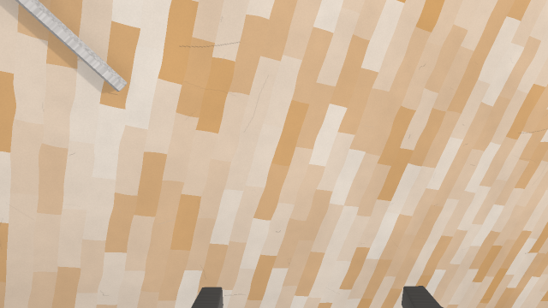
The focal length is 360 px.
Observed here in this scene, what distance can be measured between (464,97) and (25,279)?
1.195ft

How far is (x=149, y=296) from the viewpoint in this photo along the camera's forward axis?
294 millimetres

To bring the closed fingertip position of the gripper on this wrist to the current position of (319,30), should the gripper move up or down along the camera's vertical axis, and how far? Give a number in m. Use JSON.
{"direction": "up", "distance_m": 0.138}

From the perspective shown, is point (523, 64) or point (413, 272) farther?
point (413, 272)

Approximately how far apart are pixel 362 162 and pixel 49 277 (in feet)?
0.828

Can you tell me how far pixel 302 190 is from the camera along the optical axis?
0.959 ft

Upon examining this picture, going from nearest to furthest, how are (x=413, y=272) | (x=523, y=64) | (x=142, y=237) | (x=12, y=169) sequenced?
(x=12, y=169)
(x=142, y=237)
(x=523, y=64)
(x=413, y=272)

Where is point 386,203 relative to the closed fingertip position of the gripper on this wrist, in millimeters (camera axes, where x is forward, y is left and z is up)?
(182, -85, 12)

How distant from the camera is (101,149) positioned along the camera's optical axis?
0.237m

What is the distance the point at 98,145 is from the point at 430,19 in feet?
0.810

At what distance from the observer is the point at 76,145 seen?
0.231 metres

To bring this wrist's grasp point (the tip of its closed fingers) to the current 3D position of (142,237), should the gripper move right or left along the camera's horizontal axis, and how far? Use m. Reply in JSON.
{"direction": "left", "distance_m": 0.113}

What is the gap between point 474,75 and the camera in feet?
0.961

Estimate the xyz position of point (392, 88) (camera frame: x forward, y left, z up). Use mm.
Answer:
(277, -91, 51)

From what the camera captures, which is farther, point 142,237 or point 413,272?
point 413,272

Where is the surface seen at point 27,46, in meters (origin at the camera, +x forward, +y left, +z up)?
(0.202, 0.138, 0.061)

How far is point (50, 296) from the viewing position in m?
0.270

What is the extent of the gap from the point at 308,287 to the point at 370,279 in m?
0.066

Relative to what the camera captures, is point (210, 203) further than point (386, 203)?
No

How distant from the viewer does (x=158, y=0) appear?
211 mm

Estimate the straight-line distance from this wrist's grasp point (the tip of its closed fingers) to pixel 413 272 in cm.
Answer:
27.1

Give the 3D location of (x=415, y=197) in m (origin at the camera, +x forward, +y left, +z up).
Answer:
(0.329, -0.128, -0.039)

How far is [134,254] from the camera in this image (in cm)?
27.5

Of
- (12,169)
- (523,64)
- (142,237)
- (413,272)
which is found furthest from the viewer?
(413,272)

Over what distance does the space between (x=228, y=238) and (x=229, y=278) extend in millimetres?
42

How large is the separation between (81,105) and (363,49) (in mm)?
191

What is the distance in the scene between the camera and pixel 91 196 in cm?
24.7
